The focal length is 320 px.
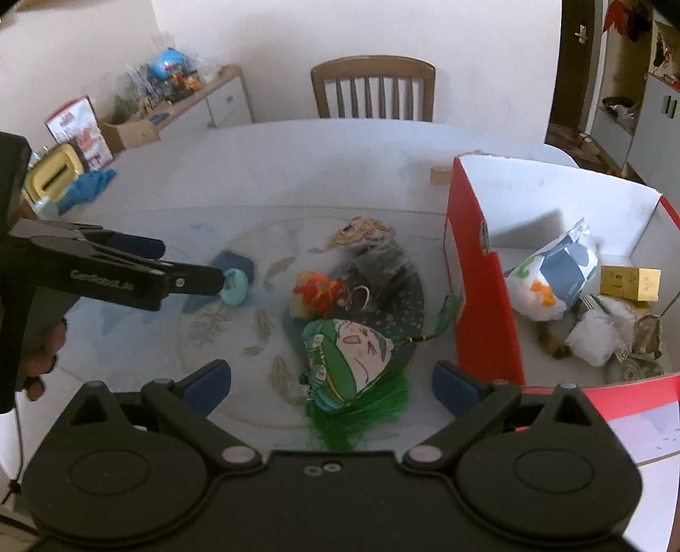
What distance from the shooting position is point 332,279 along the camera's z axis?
31.9 cm

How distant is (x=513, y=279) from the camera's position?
21.9cm

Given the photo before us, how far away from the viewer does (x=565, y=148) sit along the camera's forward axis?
1867 mm

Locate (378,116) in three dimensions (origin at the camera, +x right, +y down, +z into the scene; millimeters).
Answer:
(174, -694, 1118)

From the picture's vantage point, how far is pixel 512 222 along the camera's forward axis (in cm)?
28.7

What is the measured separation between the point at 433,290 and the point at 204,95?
1.04 m

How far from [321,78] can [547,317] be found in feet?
3.66

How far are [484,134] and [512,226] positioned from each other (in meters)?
0.31

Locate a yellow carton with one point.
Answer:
[631, 283]

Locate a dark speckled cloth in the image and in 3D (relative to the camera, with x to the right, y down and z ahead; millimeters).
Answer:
[408,297], at (70, 6, 293)

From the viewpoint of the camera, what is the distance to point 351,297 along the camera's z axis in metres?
0.29

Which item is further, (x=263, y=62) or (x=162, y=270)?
(x=263, y=62)

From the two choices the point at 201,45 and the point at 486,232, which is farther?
the point at 201,45

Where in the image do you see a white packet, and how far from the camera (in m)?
(553, 280), 0.222 m

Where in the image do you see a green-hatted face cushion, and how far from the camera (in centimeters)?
(351,361), 21.5 centimeters

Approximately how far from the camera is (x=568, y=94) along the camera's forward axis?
5.919 feet

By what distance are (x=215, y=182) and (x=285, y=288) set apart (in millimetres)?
280

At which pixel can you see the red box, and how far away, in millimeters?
(485, 306), 183 millimeters

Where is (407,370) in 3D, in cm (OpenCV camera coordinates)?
(6.0, 6.5, 24.9)

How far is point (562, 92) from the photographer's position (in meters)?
1.81

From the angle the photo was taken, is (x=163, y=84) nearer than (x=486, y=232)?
No

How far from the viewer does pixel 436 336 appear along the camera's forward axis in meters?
0.26
